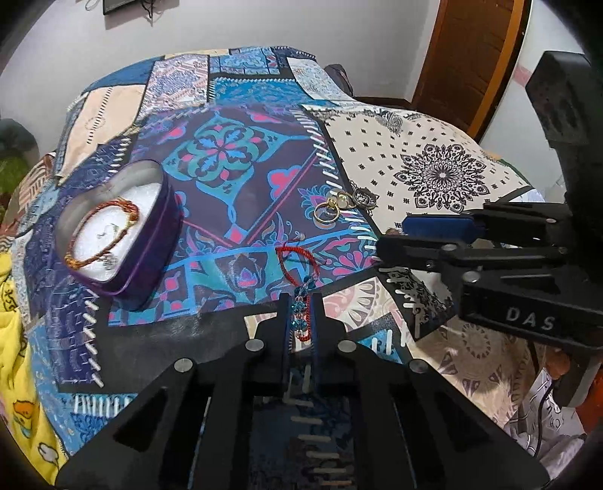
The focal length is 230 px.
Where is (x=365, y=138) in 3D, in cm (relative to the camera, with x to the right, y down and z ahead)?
(6.9, -11.5, 23.1)

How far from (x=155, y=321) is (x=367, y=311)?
122 mm

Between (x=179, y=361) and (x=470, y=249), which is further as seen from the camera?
(x=470, y=249)

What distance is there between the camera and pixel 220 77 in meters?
0.441

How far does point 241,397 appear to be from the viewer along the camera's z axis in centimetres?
5.3

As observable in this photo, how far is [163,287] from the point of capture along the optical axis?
11.8cm

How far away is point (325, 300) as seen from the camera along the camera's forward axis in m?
0.131

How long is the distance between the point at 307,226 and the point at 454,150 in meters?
0.195

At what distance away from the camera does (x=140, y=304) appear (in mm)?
107

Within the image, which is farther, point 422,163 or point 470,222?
point 422,163

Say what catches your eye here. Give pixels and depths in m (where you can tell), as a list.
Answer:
- red bracelet (292, 260)
- patterned cloth (241, 158): 0.180 m
- orange braided bracelet (100, 230)
- purple heart box (124, 234): 0.106 m

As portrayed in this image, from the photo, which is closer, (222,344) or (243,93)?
(222,344)

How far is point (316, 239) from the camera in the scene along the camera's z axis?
16.1 centimetres

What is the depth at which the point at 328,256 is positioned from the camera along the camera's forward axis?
15.2 cm

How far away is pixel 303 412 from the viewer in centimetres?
8.7

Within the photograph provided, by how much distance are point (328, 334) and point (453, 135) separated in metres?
0.292

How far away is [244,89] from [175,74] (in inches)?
8.50

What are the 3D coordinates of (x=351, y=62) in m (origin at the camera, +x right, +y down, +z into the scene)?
(0.355, -1.322, 1.291)
